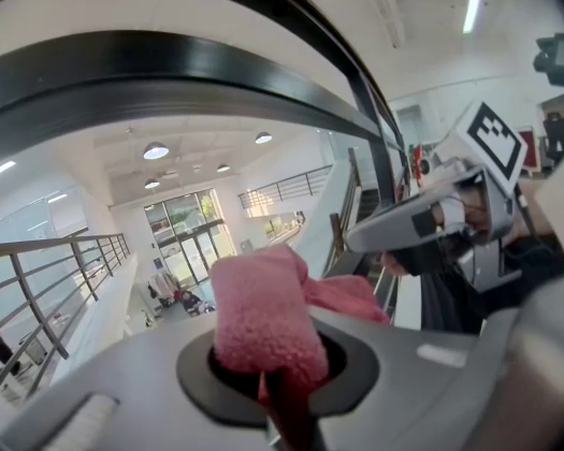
[request] Check whether the distance from the camera to the spot at pixel (322, 158) exceeds 2.7m.
[reply] yes
[request] Depth-wise, how much farther is the spot at pixel (218, 216) than the spot at pixel (378, 223), in meters? Round it. Just the number.
[reply] 7.3
[request] The spot at pixel (177, 288) — depth, in meters? Round it. Just the number.
[reply] 5.7
[request] Which is at less depth: the spot at pixel (204, 287) or the spot at pixel (252, 226)?
[reply] spot at pixel (204, 287)
[request] Depth to the spot at pixel (167, 198), please. Measure in meters. Round it. Just the number.
[reply] 5.7
[request] How distant is the spot at pixel (204, 287) from the spot at pixel (177, 288), in meters? Round it. Just the number.
[reply] 1.2
